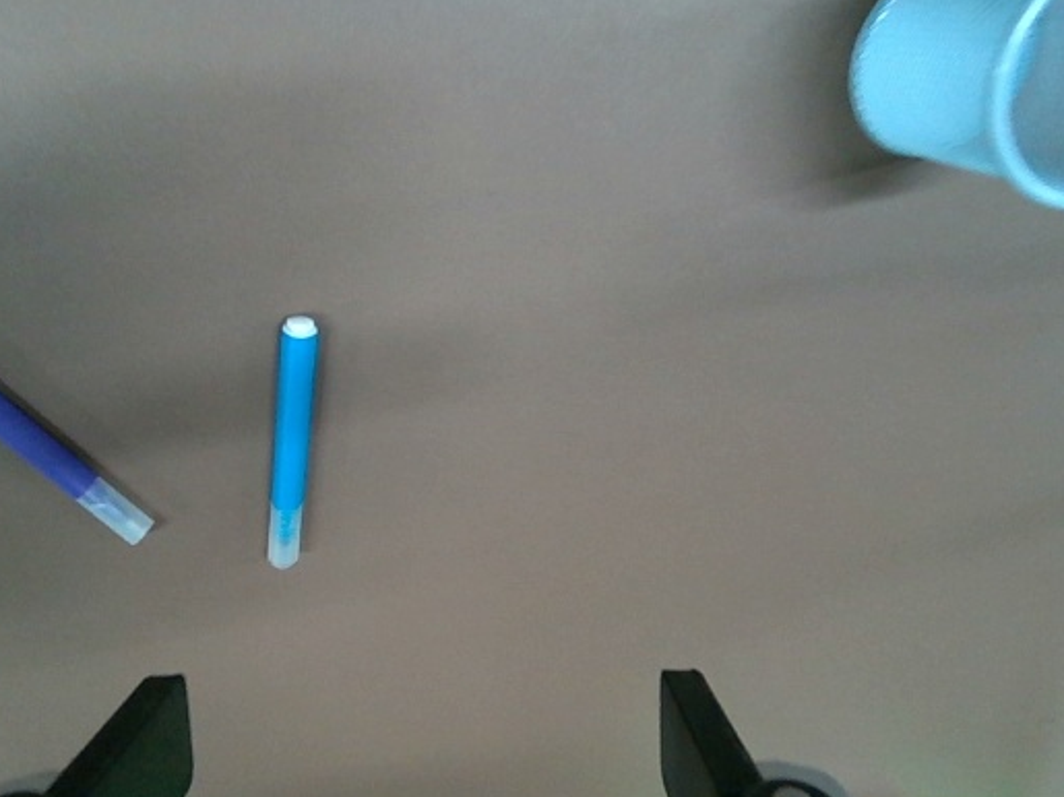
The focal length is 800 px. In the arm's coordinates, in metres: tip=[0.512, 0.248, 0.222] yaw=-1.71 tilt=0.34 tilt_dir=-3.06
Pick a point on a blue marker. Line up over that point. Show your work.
Blue marker: at (294, 438)
Going straight down, the gripper lands at: (409, 312)
Error right in the image ≈ -0.057 m
Error up in the image ≈ -0.053 m
Image right, in the arm's axes = (cos(yaw), sin(yaw)) = (cos(-1.71), sin(-1.71)) = (-0.139, -0.990)
Image up, in the arm's axes = (-sin(yaw), cos(yaw)) = (0.990, -0.139)
Move = error right × image right + error up × image up = -0.057 × (-0.139, -0.990) + (-0.053) × (0.990, -0.139) = (-0.045, 0.064) m
New position = tip + move = (0.512, 0.248) + (-0.045, 0.064) = (0.467, 0.312) m
Length of the move = √((-0.045)² + 0.064²) = 0.078 m
Already lined up (within 0.02 m)? 0.078 ≥ 0.02, so no
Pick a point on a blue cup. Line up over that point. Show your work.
Blue cup: at (998, 75)
Going straight down, the gripper lands at: (409, 312)
Error right in the image ≈ 0.189 m
Error up in the image ≈ 0.106 m
Image right, in the arm's axes = (cos(yaw), sin(yaw)) = (cos(-1.71), sin(-1.71)) = (-0.139, -0.990)
Image up, in the arm's axes = (-sin(yaw), cos(yaw)) = (0.990, -0.139)
Move = error right × image right + error up × image up = 0.189 × (-0.139, -0.990) + 0.106 × (0.990, -0.139) = (0.079, -0.202) m
New position = tip + move = (0.512, 0.248) + (0.079, -0.202) = (0.591, 0.046) m
Length of the move = √(0.079² + (-0.202)²) = 0.217 m
Already lined up (within 0.02 m)? 0.217 ≥ 0.02, so no
